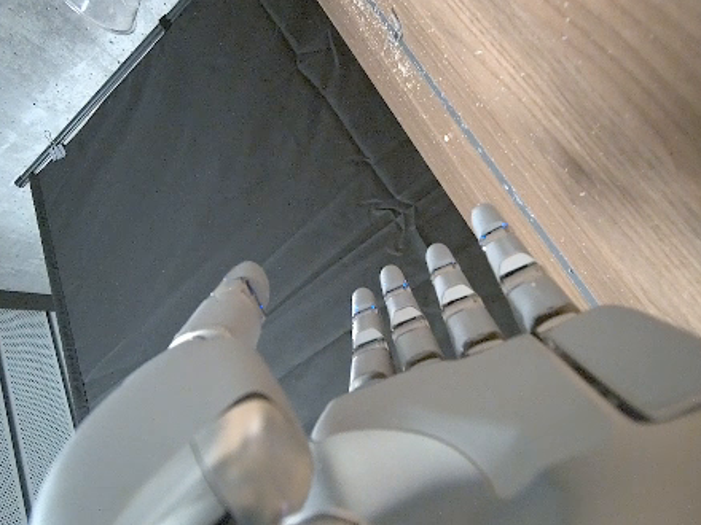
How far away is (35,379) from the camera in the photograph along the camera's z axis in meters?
1.37

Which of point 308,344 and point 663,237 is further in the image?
point 308,344

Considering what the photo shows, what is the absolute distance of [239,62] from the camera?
82.3 centimetres

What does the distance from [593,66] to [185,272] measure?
75.4cm

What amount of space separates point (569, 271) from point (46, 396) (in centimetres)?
176.5

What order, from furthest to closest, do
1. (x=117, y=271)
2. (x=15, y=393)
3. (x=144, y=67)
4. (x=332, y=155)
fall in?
(x=15, y=393)
(x=144, y=67)
(x=117, y=271)
(x=332, y=155)

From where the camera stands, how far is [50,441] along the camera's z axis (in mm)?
1291

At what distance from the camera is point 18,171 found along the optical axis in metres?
1.12

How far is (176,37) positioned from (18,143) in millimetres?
568

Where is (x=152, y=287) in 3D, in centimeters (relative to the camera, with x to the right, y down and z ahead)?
(-42.0, 4.9, 77.0)

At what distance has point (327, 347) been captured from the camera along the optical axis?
23.52 inches

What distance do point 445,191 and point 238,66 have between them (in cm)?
56.3

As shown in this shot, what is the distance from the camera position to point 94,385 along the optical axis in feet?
2.52

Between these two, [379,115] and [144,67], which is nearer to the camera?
[379,115]

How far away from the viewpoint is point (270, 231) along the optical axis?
690mm

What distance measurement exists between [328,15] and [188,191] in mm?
439

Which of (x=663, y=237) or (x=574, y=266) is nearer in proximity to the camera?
(x=663, y=237)

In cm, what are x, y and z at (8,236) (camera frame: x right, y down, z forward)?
(-118.5, -8.2, 128.2)

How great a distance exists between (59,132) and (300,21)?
77.3 cm

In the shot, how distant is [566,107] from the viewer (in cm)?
16.0

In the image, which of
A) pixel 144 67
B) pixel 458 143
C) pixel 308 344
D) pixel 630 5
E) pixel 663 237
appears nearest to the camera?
pixel 630 5

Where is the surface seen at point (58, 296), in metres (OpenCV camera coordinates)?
(-0.697, 0.076, 0.874)

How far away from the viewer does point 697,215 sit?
122 millimetres
